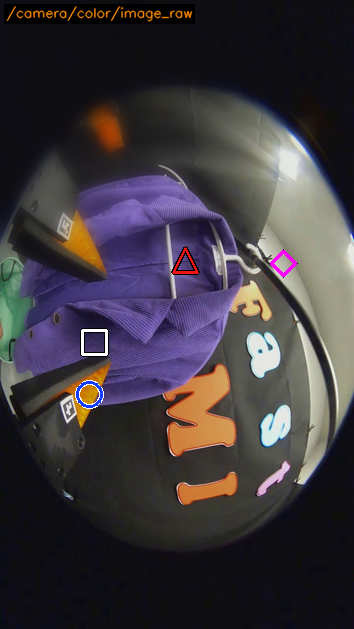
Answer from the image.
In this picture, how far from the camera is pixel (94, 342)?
About 0.158 m.
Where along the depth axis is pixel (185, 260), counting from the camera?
About 0.197 m.
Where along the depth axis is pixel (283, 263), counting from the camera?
About 1.216 m.
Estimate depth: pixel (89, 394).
About 0.090 m.
